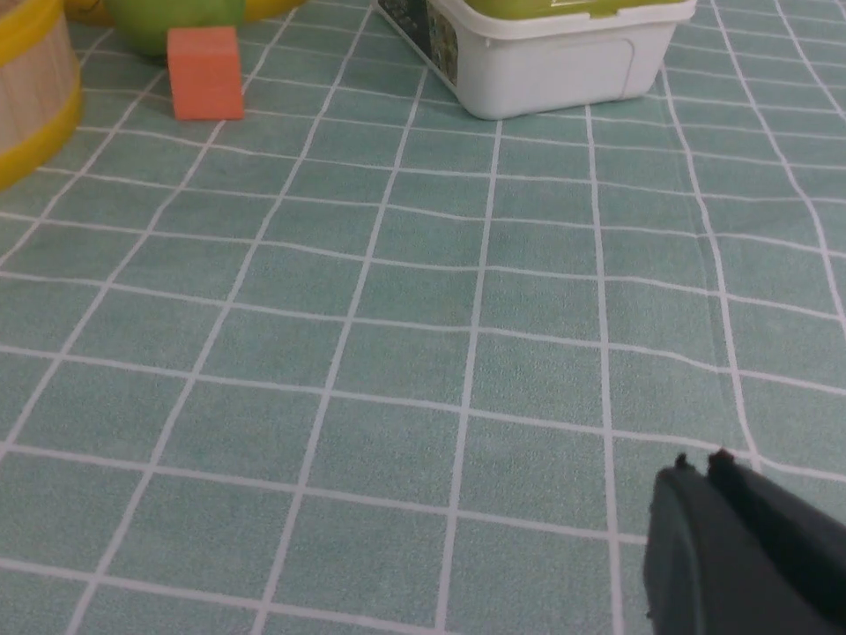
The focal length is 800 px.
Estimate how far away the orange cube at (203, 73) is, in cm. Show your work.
Real size ≈ 3.5 cm
Endpoints: (169, 75), (240, 72)
Size in pixels = √((240 − 169)² + (75 − 72)²) = 71 px
Distance from the camera = focal length × real size ÷ size in pixels = 800 × 3.5 ÷ 71 = 39.4 cm
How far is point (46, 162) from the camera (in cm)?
38.4
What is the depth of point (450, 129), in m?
0.429
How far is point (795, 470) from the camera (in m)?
0.265
